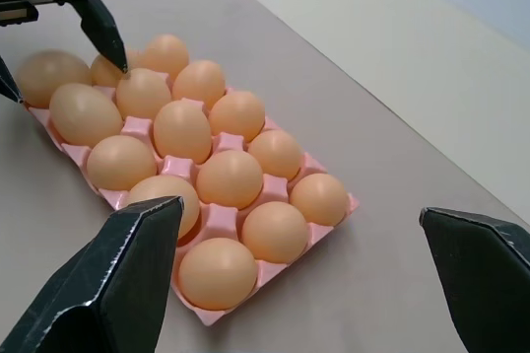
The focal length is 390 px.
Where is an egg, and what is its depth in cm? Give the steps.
Position in the image: (218, 269)
Edge pixels: (190, 301), (244, 247)
Span in the image = sqrt((244 - 190)^2 + (301 - 247)^2) = 76 px
Physical span: about 4.0 cm
Distance from the camera = focal length * physical span / span in the image = 390 * 4.0 / 76 = 20.5 cm
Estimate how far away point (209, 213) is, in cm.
23.5
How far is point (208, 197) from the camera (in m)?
0.245
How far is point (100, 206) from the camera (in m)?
0.258
